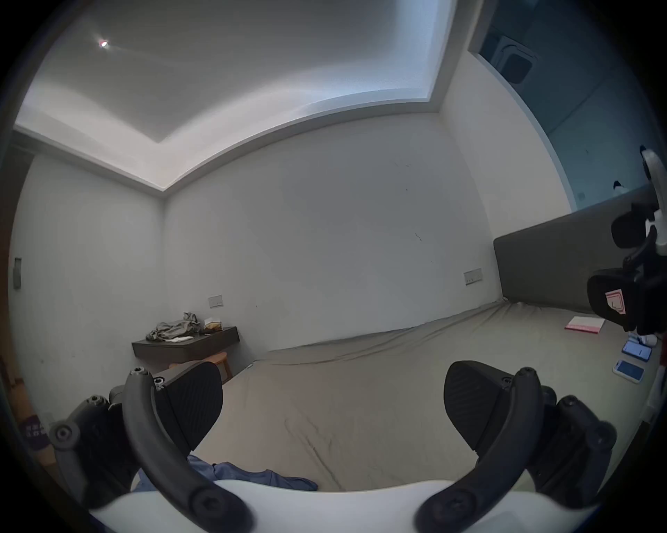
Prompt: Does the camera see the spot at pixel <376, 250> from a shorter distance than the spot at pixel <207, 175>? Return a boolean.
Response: true

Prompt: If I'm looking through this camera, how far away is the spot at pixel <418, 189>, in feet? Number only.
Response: 4.6

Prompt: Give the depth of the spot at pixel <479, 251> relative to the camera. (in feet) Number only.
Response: 4.3

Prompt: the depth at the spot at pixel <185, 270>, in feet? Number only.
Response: 5.4

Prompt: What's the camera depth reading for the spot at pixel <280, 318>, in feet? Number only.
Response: 4.9

